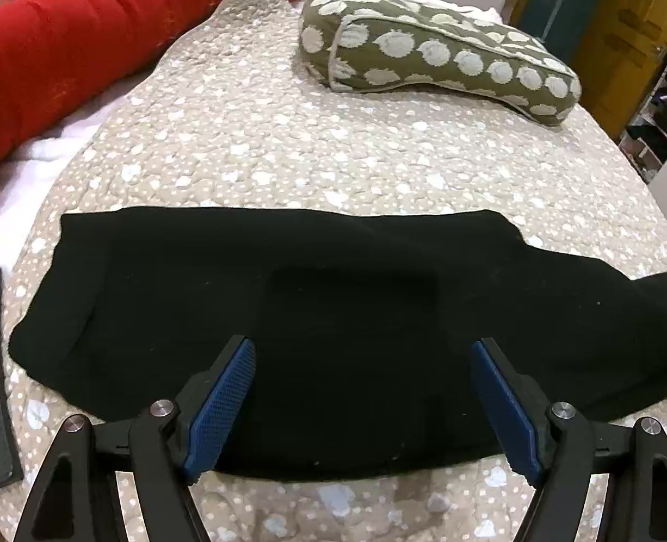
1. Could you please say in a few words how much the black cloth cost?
Can't tell from the photo.
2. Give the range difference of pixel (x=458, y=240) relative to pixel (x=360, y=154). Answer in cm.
approx. -7.5 cm
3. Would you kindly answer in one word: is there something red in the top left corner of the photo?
Yes
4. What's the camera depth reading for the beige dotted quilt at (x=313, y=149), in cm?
approx. 27.8 cm
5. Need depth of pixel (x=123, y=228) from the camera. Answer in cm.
approx. 17.3 cm
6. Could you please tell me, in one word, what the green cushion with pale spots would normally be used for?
Resting
